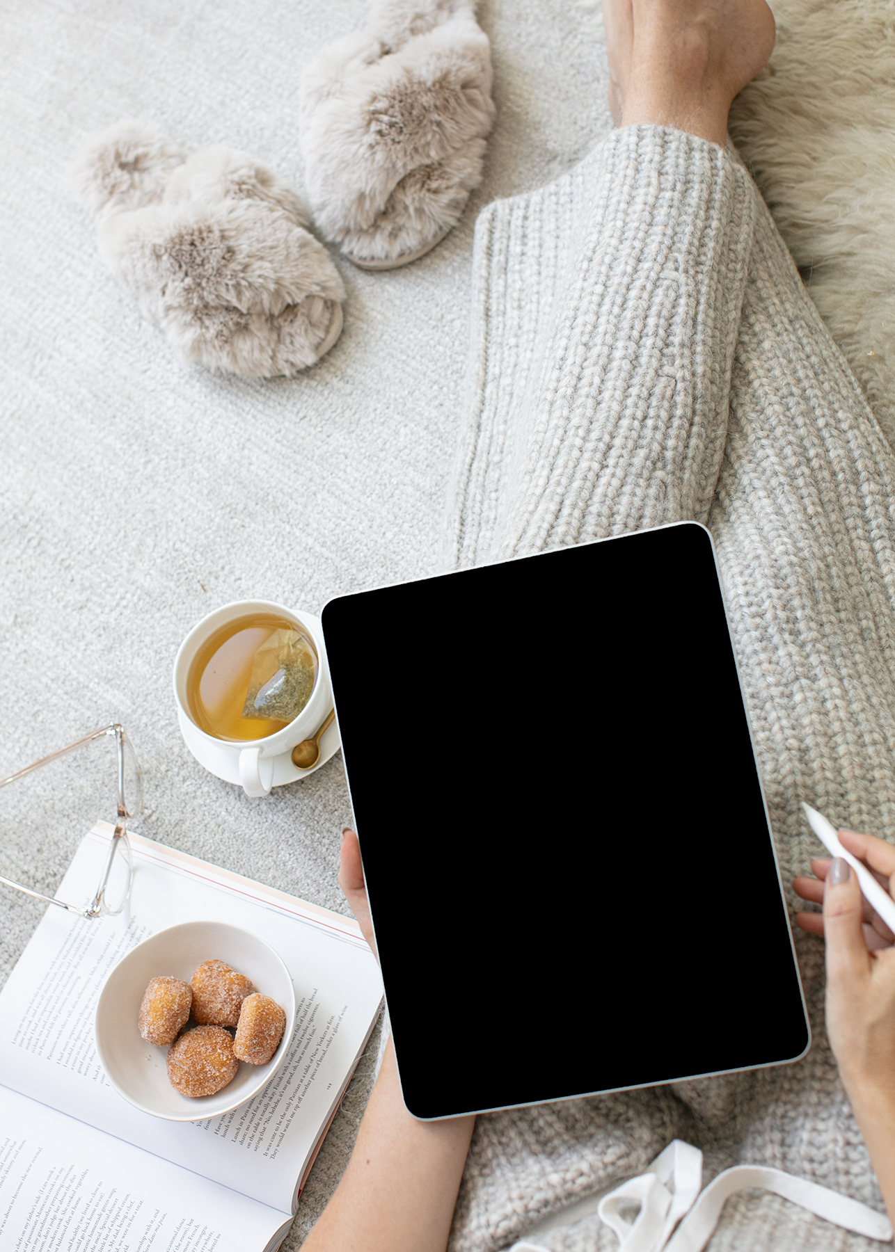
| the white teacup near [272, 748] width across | 94 mm |
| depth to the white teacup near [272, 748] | 590 mm |
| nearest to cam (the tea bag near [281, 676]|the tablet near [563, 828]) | the tablet |
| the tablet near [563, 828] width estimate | 194 mm |
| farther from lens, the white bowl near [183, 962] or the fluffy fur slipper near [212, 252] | the fluffy fur slipper |
